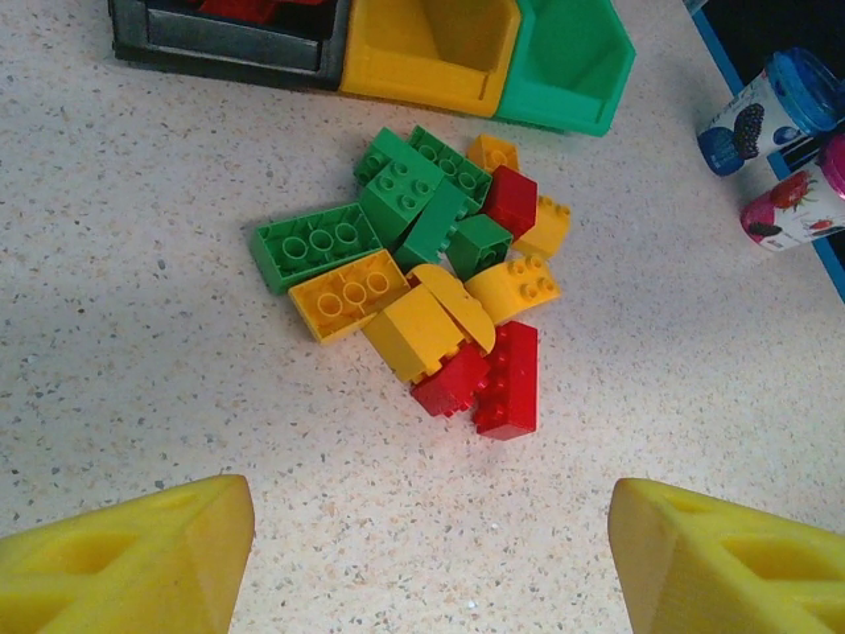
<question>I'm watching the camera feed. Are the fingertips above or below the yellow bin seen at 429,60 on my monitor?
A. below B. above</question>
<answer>A</answer>
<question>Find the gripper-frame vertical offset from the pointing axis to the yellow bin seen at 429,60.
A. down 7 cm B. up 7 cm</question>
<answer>B</answer>
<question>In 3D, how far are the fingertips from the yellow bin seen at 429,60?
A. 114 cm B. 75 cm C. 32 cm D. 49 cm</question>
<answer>C</answer>
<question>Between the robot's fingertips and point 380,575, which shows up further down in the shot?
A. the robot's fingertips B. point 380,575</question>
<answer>B</answer>
